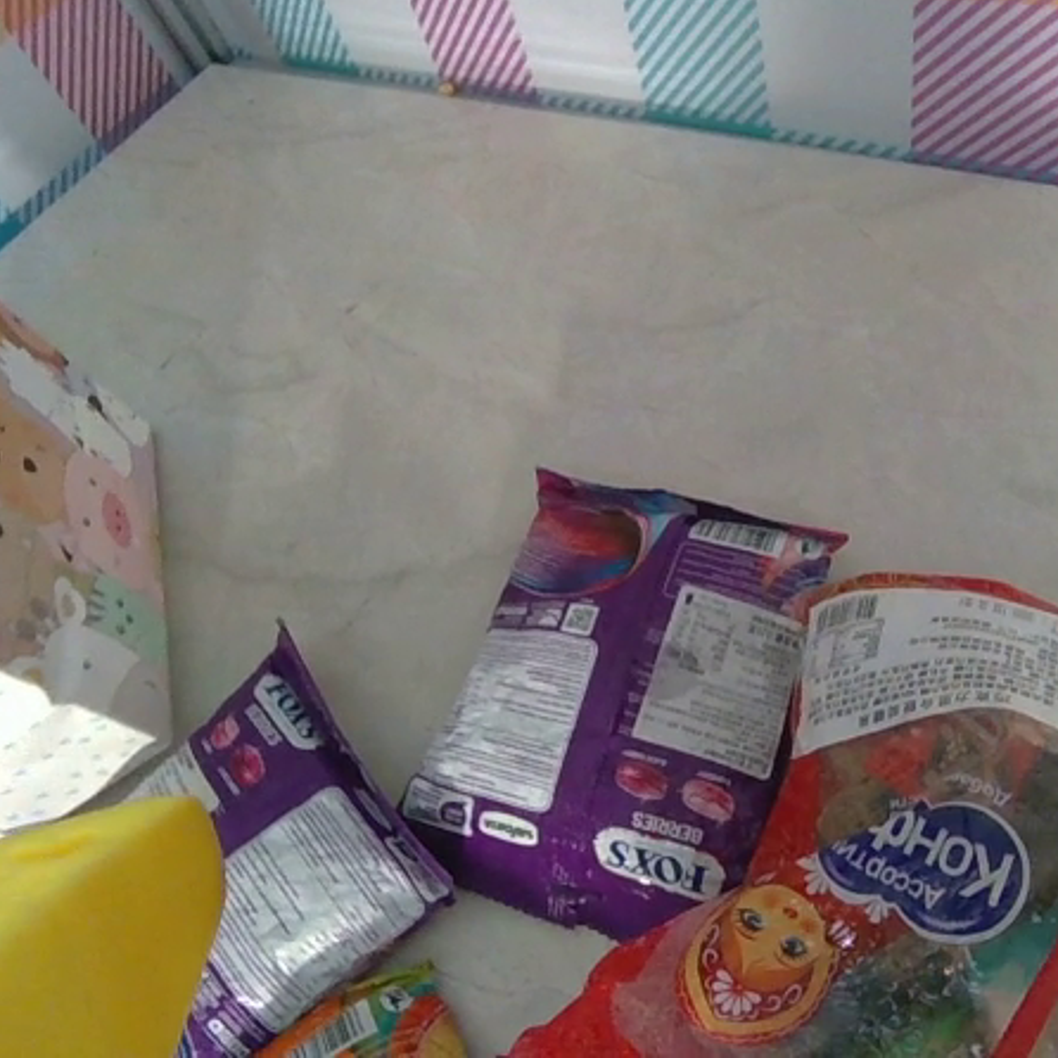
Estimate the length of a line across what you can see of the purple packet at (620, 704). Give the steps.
Physical size ≈ 16.3 cm
Edges: (545, 919), (693, 499)
Size in pixels = √((693 − 545)² + (919 − 499)²) = 445 px
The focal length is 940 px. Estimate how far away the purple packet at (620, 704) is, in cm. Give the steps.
Distance = focal length × physical size / size in pixels = 940 × 16.3 / 445 = 34.4 cm
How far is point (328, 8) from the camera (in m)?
0.671
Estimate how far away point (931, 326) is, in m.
0.435
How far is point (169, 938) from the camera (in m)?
0.085
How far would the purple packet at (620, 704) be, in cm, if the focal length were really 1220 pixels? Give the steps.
Distance = focal length × physical size / size in pixels = 1220 × 16.3 / 445 = 44.7 cm
